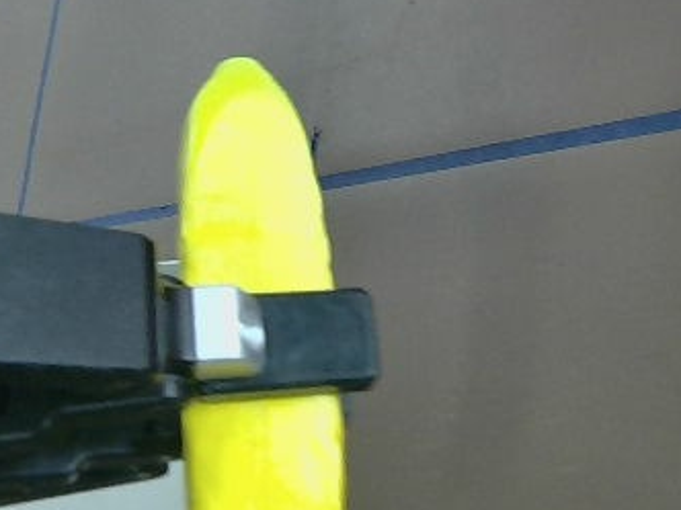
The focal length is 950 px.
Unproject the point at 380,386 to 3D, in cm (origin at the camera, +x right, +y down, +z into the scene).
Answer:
(2.2, 7.4, 53.1)

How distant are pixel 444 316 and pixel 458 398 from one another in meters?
0.05

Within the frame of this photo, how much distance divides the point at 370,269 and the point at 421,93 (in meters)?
0.11

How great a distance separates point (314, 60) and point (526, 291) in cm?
23.5

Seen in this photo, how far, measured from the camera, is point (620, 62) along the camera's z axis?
0.46 m

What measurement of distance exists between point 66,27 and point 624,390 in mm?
636

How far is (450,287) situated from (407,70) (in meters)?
0.14

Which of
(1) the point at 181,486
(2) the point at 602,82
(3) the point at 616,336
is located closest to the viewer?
(3) the point at 616,336

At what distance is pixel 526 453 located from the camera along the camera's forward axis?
454mm

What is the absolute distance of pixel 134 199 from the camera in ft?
2.44

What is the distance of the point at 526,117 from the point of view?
1.620 feet

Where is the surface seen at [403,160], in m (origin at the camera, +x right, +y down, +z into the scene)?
(0.036, -0.055, 0.551)

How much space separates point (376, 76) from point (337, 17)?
0.202ft

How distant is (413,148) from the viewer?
1.796 feet

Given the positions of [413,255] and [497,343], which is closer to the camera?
[497,343]

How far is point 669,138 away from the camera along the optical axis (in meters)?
0.43

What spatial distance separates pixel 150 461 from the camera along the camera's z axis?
268mm

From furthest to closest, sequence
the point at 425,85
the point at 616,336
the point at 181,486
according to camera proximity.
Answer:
the point at 181,486, the point at 425,85, the point at 616,336

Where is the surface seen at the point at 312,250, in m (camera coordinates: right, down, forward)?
(-0.008, -0.001, 0.276)

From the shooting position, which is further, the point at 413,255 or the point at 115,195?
the point at 115,195

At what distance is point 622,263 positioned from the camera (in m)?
0.44

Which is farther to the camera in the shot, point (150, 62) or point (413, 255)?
point (150, 62)

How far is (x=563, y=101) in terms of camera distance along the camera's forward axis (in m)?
0.48
